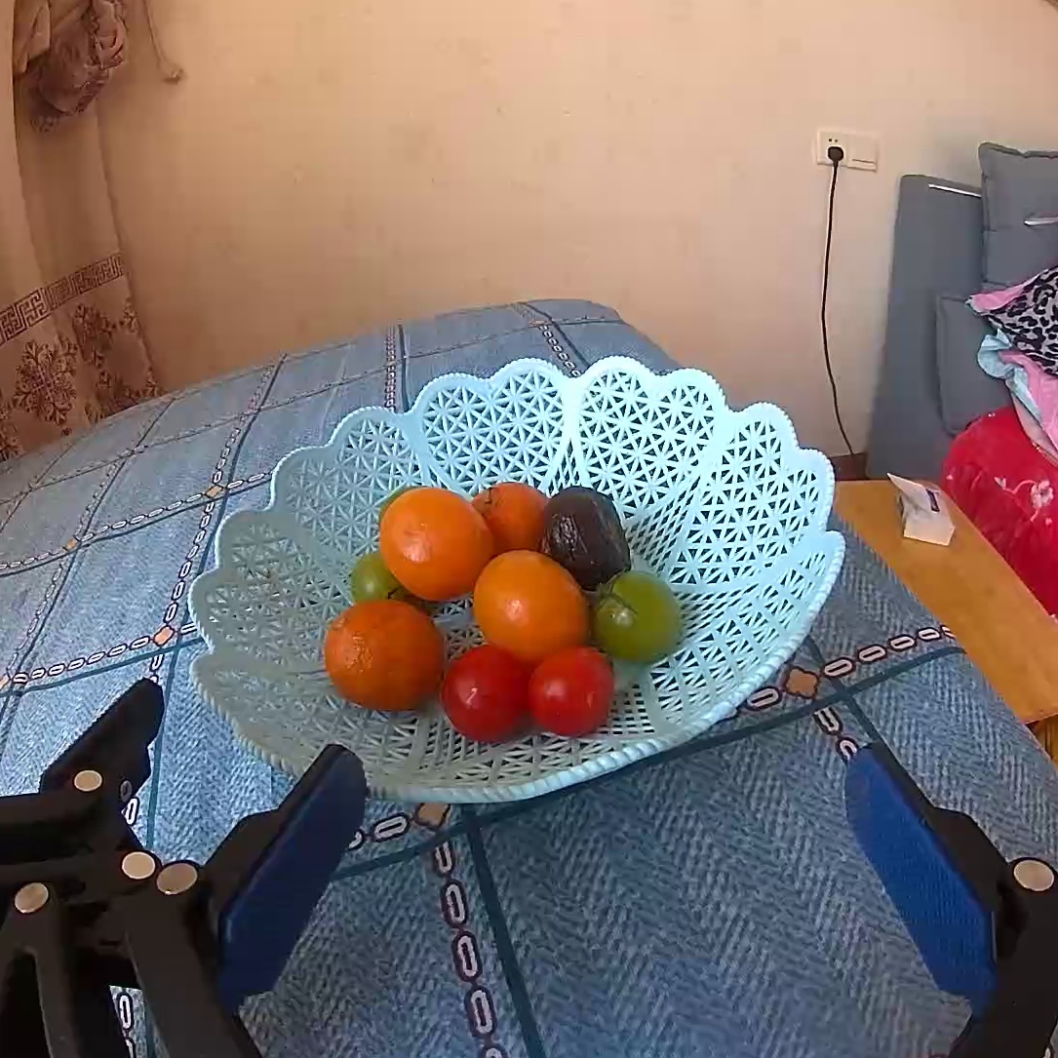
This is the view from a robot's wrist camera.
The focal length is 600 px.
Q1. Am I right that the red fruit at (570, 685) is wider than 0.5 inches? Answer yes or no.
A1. yes

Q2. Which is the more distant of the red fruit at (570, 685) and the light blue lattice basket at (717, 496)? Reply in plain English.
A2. Of the two, the red fruit at (570, 685) and the light blue lattice basket at (717, 496), the farther is the light blue lattice basket.

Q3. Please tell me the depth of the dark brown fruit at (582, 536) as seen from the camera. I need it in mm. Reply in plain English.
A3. From the lens, the dark brown fruit at (582, 536) is about 201 millimeters away.

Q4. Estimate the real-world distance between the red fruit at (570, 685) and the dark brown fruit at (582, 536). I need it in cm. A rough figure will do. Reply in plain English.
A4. The actual distance between the red fruit at (570, 685) and the dark brown fruit at (582, 536) is close to 6 centimeters.

